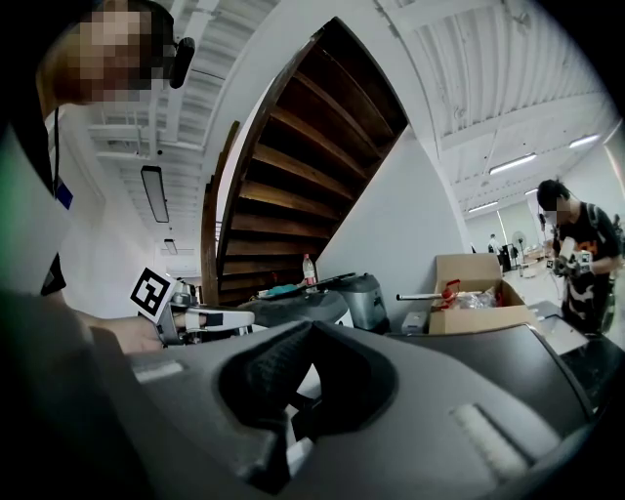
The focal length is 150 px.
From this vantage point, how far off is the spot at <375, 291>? About 1.20 m.
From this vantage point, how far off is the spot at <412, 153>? About 1.25 m.
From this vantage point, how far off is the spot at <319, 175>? About 1.26 m.
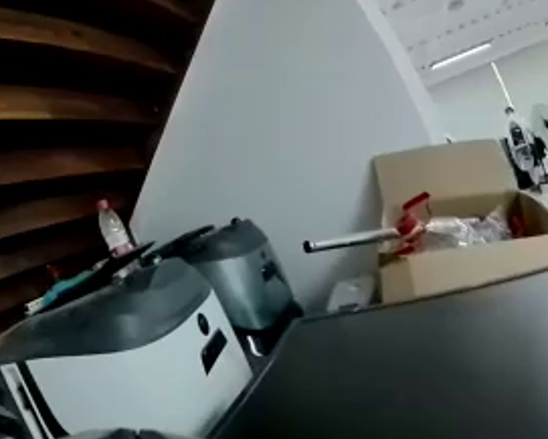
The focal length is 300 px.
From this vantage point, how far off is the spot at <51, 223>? About 1.25 m.
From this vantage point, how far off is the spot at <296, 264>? About 1.69 m.
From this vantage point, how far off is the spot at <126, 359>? About 0.44 m.
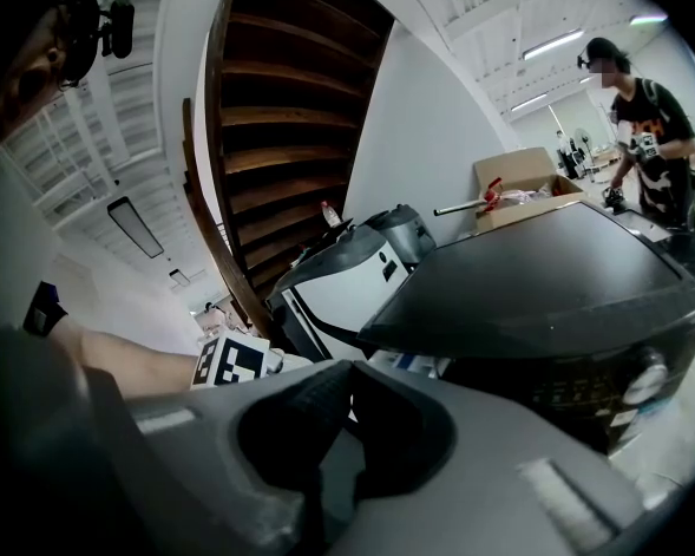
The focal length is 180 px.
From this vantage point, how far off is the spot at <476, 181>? About 1.12 m.
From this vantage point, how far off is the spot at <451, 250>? About 0.58 m.
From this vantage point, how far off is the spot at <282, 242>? About 1.73 m.
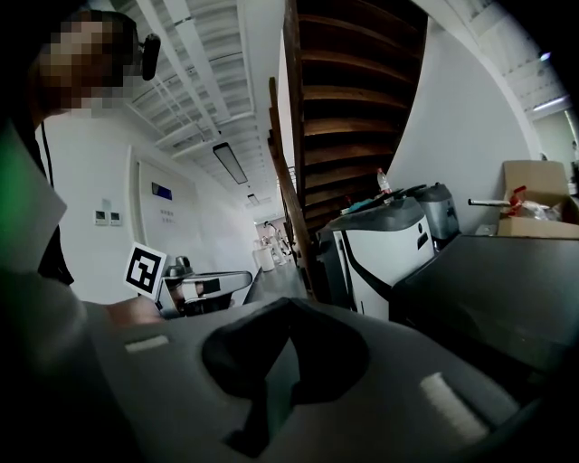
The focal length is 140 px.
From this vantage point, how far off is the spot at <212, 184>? About 2.39 m.
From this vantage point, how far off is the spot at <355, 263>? About 0.69 m.
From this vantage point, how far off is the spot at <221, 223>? About 2.37 m.
